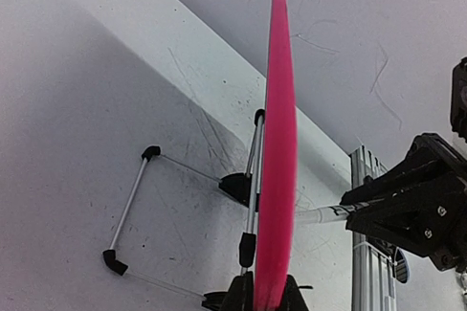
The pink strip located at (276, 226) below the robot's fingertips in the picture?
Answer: no
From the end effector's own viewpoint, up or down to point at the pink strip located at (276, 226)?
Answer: up
